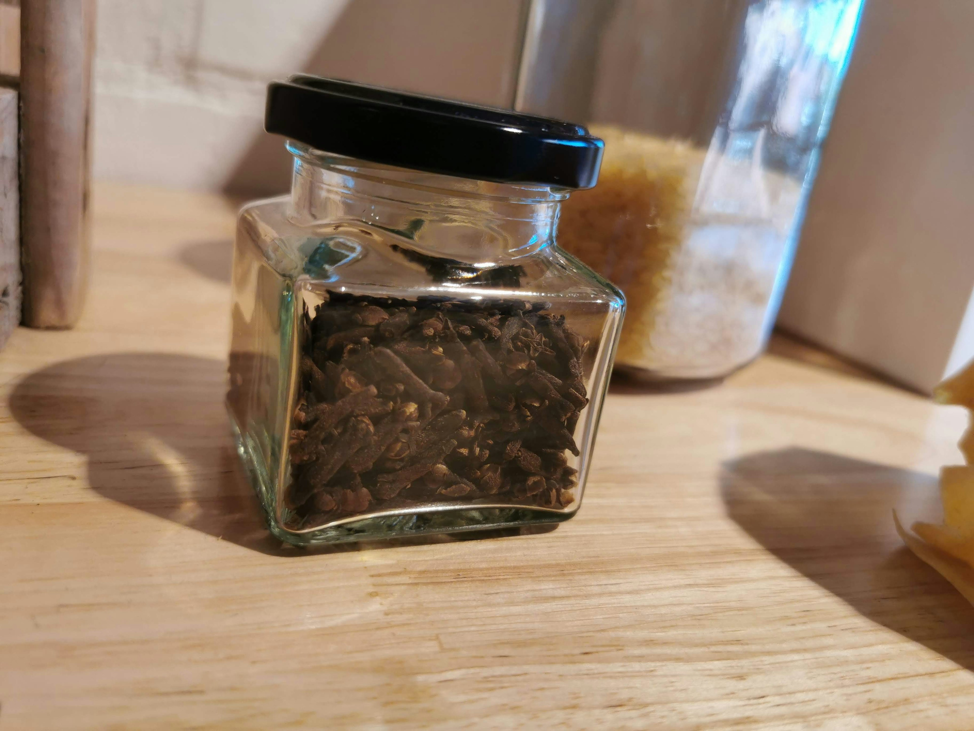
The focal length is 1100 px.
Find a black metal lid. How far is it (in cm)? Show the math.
Pixel: (431, 133)
Opposite edges: (267, 103), (600, 162)
Size in pixels = √((600 − 267)² + (162 − 103)²) = 338 px
True size ≈ 5.2 cm
Distance = focal length × true size ÷ size in pixels = 1100 × 5.2 ÷ 338 = 16.9 cm
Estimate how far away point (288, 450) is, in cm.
17.5
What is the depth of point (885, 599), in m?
0.196
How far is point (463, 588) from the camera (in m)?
0.178
